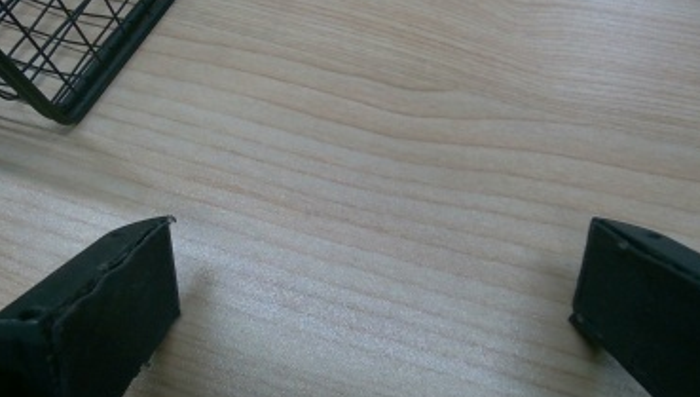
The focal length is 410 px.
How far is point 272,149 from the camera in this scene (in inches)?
4.54

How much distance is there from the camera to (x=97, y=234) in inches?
4.05

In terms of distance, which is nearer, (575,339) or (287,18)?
(575,339)

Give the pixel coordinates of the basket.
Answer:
(42,35)

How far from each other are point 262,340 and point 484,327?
5.0 cm

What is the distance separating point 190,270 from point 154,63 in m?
0.072

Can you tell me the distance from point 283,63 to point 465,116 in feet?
0.192

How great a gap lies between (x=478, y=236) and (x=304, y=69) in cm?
7.3

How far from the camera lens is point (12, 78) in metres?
0.097

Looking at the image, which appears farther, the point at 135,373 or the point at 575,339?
the point at 575,339

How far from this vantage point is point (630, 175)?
114 mm

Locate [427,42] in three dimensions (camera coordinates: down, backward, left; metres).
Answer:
(-0.051, -0.135, -0.025)

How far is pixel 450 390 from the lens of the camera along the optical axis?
3.46 inches

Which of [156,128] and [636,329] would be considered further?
[156,128]

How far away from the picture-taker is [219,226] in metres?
0.104

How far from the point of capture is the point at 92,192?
108 millimetres

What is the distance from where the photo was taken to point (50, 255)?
0.100 m

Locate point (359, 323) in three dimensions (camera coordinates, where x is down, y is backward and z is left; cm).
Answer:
(2.9, -9.4, -0.2)
